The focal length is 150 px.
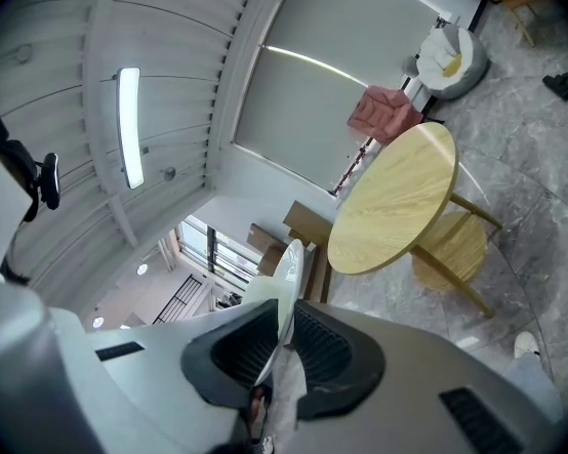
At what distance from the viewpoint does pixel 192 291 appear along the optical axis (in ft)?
22.041

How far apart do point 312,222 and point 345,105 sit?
6.521 ft

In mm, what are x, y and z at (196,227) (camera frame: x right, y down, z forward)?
(-2985, 1, 4901)

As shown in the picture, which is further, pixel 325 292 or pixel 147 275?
pixel 147 275

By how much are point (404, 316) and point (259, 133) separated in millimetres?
2962

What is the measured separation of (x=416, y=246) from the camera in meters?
0.376

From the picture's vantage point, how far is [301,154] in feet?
7.831

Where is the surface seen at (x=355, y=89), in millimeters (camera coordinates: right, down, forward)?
(939, -1827, 1546)

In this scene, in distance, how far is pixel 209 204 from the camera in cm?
360.2

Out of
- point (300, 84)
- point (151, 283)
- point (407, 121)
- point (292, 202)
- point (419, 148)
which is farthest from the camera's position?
point (151, 283)

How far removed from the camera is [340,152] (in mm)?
2127

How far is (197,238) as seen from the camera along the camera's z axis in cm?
542.7

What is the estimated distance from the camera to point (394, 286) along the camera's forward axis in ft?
3.164

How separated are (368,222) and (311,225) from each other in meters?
2.489

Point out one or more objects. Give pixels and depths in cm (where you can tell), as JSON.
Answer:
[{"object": "table", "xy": [394, 200], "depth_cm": 35.1}, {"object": "plate", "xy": [286, 270]}]

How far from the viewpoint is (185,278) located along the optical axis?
6.921 m

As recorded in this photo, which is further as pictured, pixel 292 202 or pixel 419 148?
pixel 292 202

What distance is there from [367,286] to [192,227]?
216.61 inches
